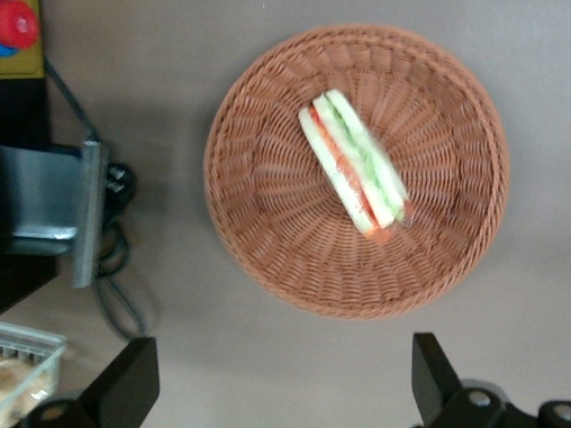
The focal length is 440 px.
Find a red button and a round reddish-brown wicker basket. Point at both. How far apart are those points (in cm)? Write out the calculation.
Red button: at (9, 21), depth ≈ 37.5 cm
Round reddish-brown wicker basket: at (252, 202), depth ≈ 47.1 cm
Gap in the image plane ≈ 24.7 cm
Depth gap = 47.1 − 37.5 = 9.6 cm
Total distance = √(gap in the image plane² + depth gap²) = √(24.7² + 9.6²) = 26.5 cm
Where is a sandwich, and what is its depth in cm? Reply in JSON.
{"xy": [354, 158], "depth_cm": 37.5}
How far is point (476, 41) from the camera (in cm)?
42.9
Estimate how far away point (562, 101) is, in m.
0.44
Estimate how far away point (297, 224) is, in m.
0.48
